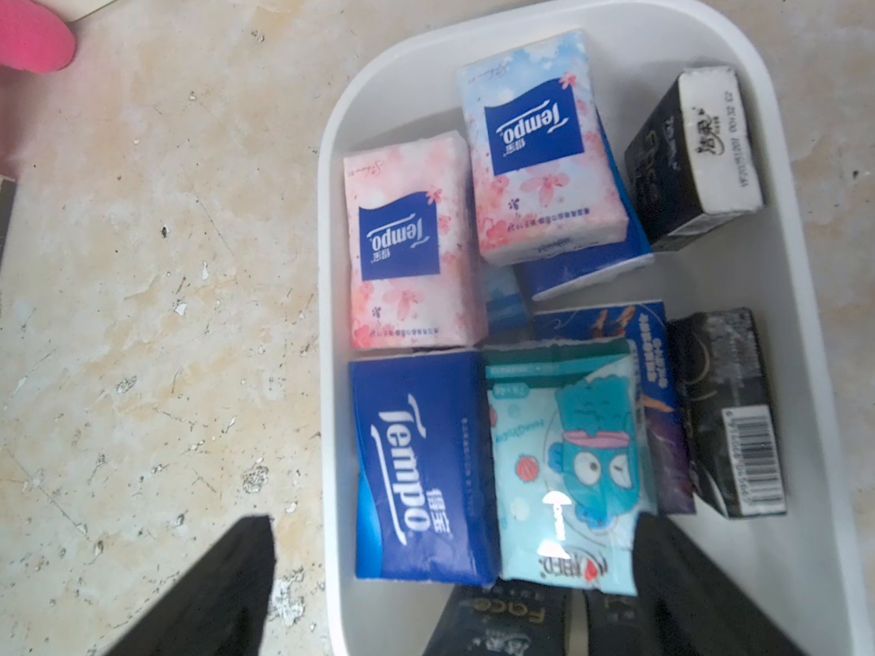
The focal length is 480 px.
Q: How far are the tips of the gripper jaws from the black packet @ (x=718, y=356)?
A: 11.8 cm
Q: In the wrist-mounted camera's frame, is an up or a down shift needed to point at the white storage box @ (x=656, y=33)?
A: up
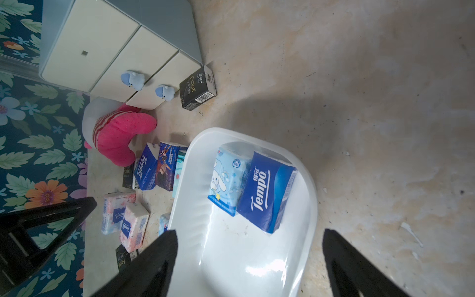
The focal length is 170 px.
Q: How far are the tips of the gripper jaws from the white shallow plastic tray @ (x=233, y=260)?
A: 17.6 cm
